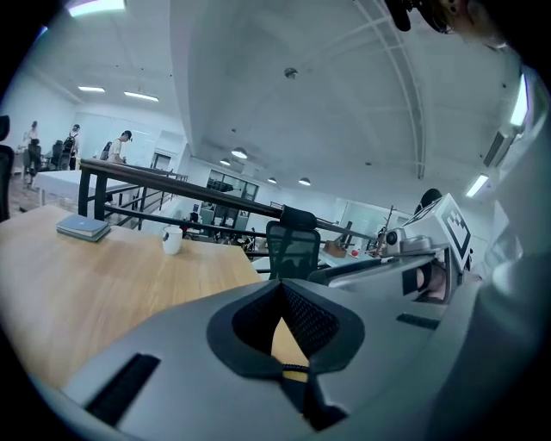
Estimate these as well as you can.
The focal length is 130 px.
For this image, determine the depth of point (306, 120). Close to 300.4 centimeters.
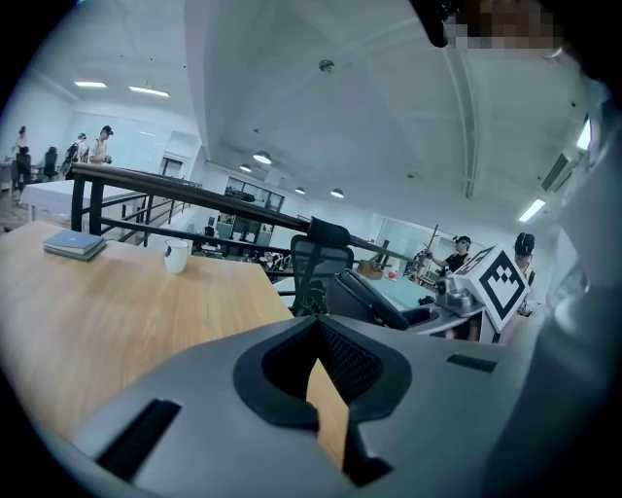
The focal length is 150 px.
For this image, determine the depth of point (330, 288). Close to 17.4 centimeters.
